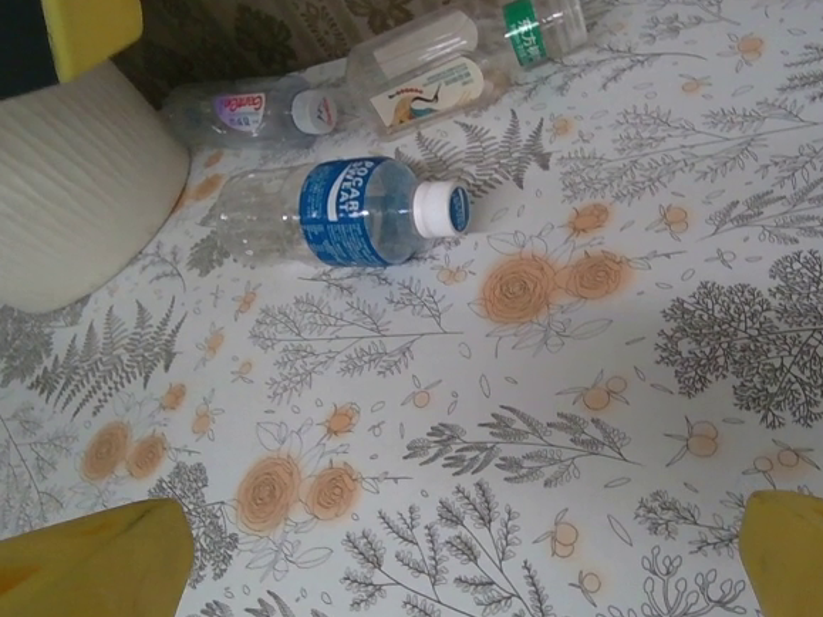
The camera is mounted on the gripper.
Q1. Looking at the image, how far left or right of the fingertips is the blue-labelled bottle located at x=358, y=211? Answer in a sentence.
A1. With respect to the gripper tips, the lateral displacement of the blue-labelled bottle located at x=358, y=211 is 5.3 centimeters left.

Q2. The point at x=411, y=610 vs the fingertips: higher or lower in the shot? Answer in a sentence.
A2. In the shot, the point at x=411, y=610 appears lower than the fingertips.

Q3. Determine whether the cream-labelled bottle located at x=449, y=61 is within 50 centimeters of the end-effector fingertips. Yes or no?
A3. yes

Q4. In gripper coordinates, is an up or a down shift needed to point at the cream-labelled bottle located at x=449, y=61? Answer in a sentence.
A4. For pointing at the cream-labelled bottle located at x=449, y=61, the required vertical shift in the gripper's frame is up.

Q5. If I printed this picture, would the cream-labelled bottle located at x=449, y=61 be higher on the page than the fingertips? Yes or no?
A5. Yes.

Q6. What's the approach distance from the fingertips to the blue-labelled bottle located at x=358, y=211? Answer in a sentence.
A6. In the pointing direction, the distance still to close between the jaws and the blue-labelled bottle located at x=358, y=211 is 22.3 centimeters.

